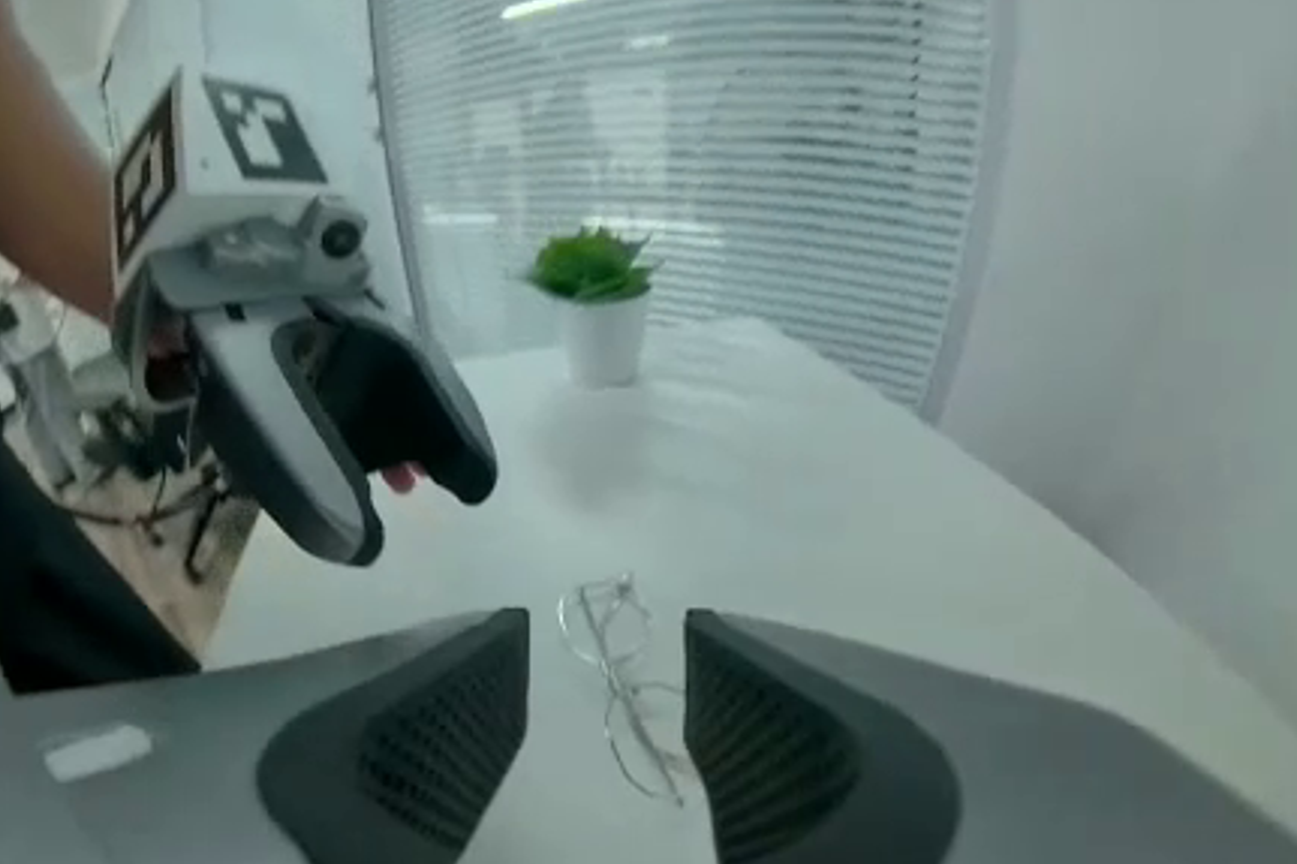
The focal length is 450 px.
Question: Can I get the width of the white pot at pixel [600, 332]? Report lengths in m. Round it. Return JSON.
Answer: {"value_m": 0.08}

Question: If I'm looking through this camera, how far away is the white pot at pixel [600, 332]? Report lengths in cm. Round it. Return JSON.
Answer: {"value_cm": 45}

